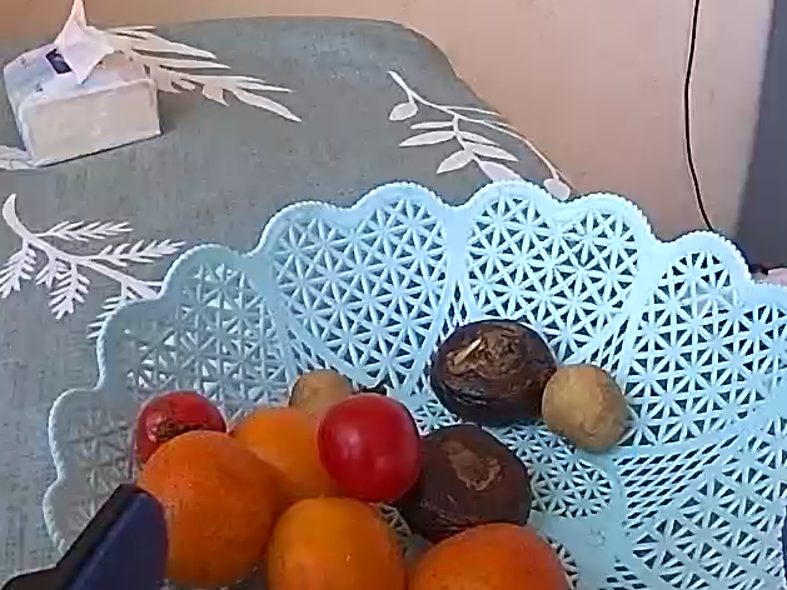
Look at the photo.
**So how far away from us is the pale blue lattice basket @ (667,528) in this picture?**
approx. 21.0 cm

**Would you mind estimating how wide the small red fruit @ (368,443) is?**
approx. 2.7 cm

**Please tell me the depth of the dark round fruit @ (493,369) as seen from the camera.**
approx. 25.0 cm

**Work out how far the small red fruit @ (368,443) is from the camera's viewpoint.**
approx. 19.2 cm

